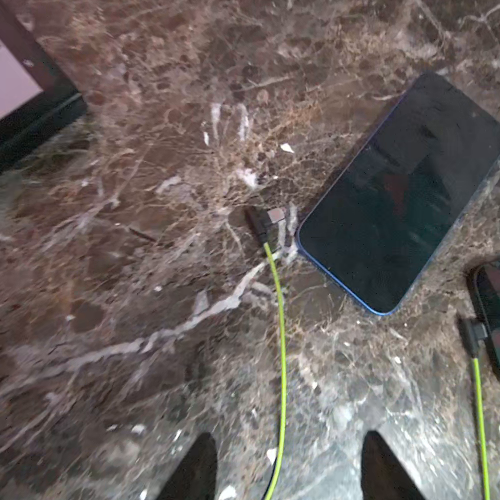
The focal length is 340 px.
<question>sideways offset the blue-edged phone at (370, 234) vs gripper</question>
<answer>4.9 centimetres right</answer>
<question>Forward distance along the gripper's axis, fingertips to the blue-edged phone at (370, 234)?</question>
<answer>approx. 12.1 centimetres</answer>
